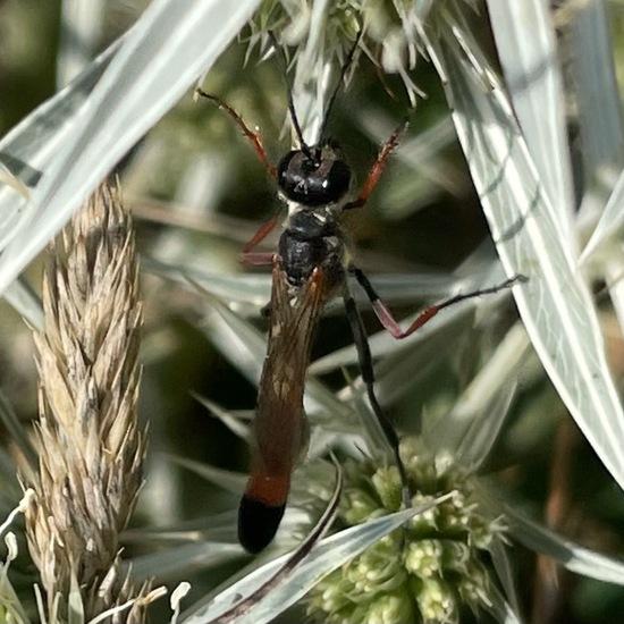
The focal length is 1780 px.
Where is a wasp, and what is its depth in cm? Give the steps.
Location: (302, 308)
Edge pixels: (261, 548), (356, 40)
Apparent size = √((356 − 261)² + (548 − 40)²) = 517 px
Physical size ≈ 2.4 cm
Distance from the camera = focal length × physical size ÷ apparent size = 1780 × 2.4 ÷ 517 = 8.3 cm
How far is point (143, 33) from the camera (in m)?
0.066
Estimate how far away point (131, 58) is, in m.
0.065
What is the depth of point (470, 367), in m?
0.091
